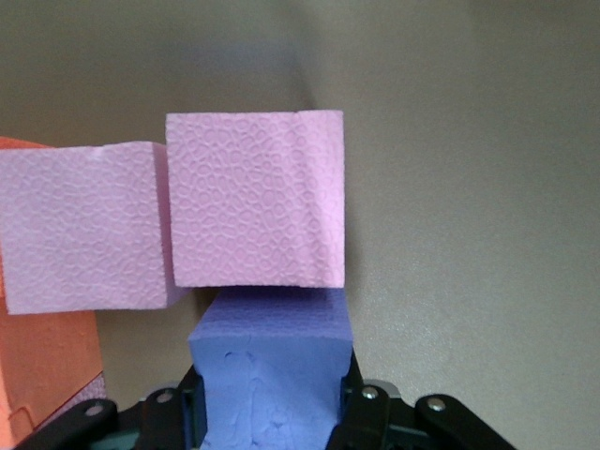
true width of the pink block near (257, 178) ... 2.3 inches
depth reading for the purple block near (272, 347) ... 4.7 inches
